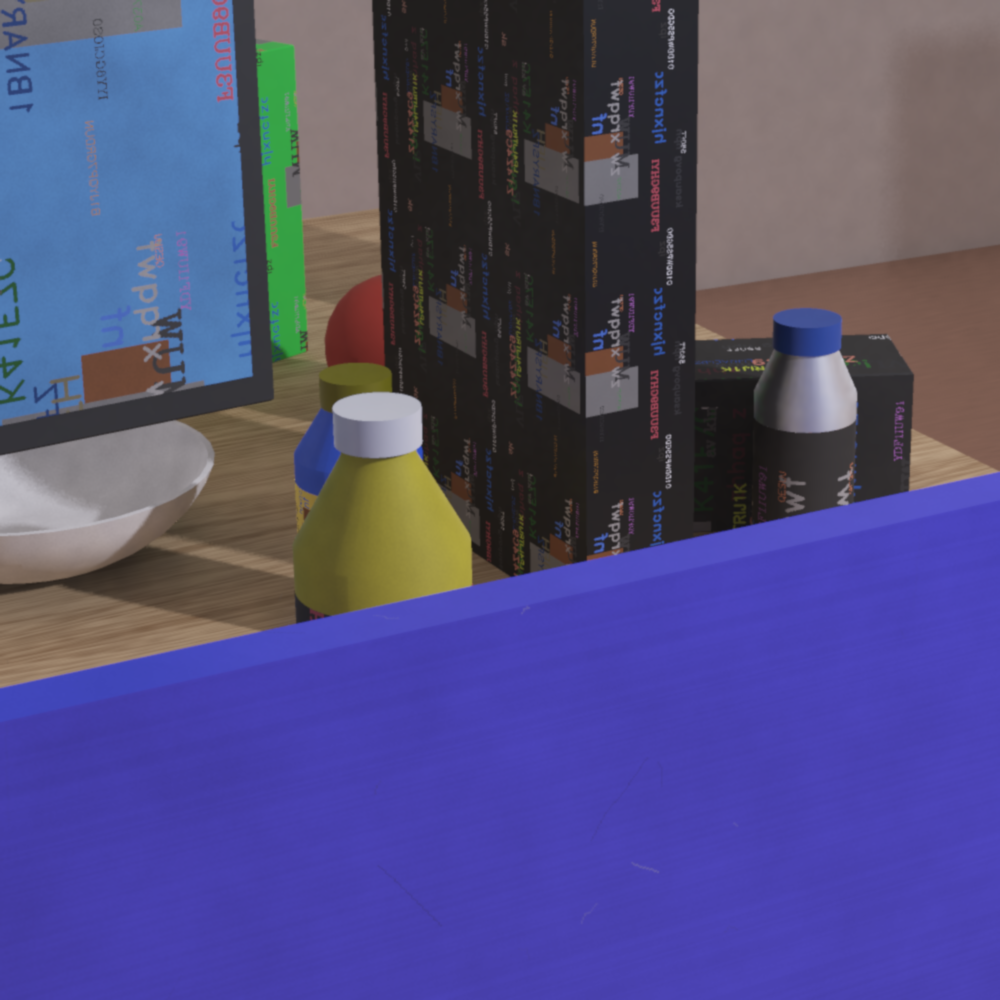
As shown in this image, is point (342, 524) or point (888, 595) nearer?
point (888, 595)

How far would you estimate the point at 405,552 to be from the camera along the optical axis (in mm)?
869

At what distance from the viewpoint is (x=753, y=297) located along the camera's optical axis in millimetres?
4521

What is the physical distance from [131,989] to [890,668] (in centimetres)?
25.2

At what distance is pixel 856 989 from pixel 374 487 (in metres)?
0.228

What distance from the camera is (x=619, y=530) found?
1.094 meters

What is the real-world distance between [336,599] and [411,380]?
1.132ft

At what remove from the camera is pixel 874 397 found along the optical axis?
118.4 cm

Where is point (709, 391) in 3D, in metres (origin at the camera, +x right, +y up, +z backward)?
(0.095, 0.049, -1.178)

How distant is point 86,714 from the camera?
67.3 cm

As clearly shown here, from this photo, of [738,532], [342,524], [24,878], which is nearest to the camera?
[24,878]

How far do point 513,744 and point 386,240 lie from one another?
503 mm

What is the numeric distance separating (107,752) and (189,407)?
322mm

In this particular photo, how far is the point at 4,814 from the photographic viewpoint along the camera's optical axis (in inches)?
26.41

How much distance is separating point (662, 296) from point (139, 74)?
0.249 meters

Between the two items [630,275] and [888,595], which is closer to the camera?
[888,595]

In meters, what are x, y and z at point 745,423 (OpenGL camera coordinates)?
(0.112, 0.035, -1.185)

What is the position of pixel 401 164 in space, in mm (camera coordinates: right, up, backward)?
(-45, 152, -1173)

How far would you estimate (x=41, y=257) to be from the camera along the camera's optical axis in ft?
3.062

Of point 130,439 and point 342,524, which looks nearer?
point 342,524

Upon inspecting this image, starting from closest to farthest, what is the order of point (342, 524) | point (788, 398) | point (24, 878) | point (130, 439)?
point (24, 878), point (342, 524), point (788, 398), point (130, 439)

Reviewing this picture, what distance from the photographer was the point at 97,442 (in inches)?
49.37

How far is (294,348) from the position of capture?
1463 millimetres
